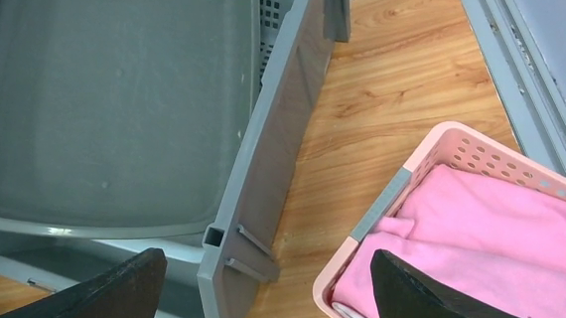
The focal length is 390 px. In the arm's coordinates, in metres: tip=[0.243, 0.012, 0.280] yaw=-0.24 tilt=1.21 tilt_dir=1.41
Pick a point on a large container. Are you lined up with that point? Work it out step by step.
Large container: at (218, 265)
Where the gripper would land if lowered vertically: (319, 305)
Error right in the picture ≈ -0.061 m
Error up in the picture ≈ 0.021 m
Picture right, in the arm's axes = (cos(yaw), sin(yaw)) = (cos(-0.24), sin(-0.24)) = (0.971, -0.238)
Picture up, in the arm's axes = (-sin(yaw), cos(yaw)) = (0.238, 0.971)
Move = error right × picture right + error up × picture up = -0.061 × (0.971, -0.238) + 0.021 × (0.238, 0.971) = (-0.054, 0.035) m
Target = tip + move = (0.243, 0.012) + (-0.054, 0.035) = (0.189, 0.047) m
Length of the move = √((-0.054)² + 0.035²) = 0.064 m
Lined up (within 0.02 m)? 0.064 ≥ 0.02, so no
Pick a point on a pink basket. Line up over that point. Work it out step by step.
Pink basket: at (452, 144)
Where the gripper would land if lowered vertically: (319, 305)
Error right in the picture ≈ 0.130 m
Error up in the picture ≈ 0.151 m
Picture right, in the arm's axes = (cos(yaw), sin(yaw)) = (cos(-0.24), sin(-0.24)) = (0.971, -0.238)
Picture up, in the arm's axes = (-sin(yaw), cos(yaw)) = (0.238, 0.971)
Move = error right × picture right + error up × picture up = 0.130 × (0.971, -0.238) + 0.151 × (0.238, 0.971) = (0.162, 0.116) m
Target = tip + move = (0.243, 0.012) + (0.162, 0.116) = (0.405, 0.128) m
Length of the move = √(0.162² + 0.116²) = 0.199 m
Lined up before moving (within 0.02 m)? 0.199 ≥ 0.02, so no
